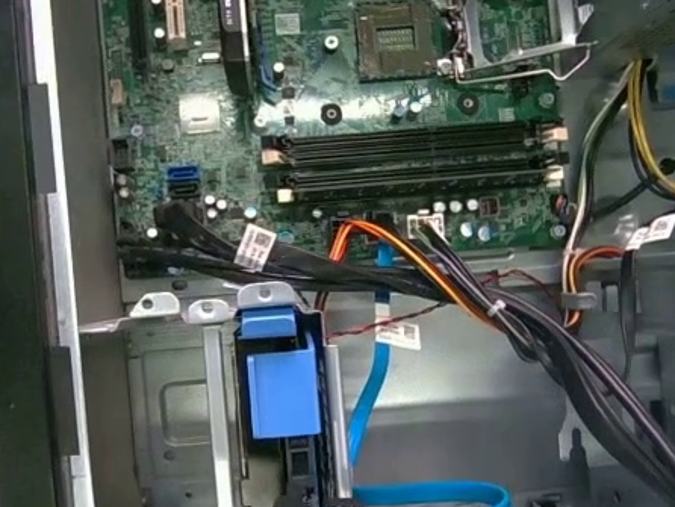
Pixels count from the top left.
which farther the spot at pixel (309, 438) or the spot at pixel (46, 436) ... the spot at pixel (309, 438)
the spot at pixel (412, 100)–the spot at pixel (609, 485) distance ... 230 mm
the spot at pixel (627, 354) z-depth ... 269 mm
